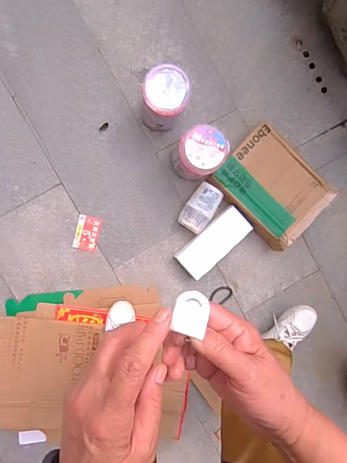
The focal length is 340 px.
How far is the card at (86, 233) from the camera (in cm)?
106.9
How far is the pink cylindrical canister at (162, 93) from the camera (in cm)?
98.4
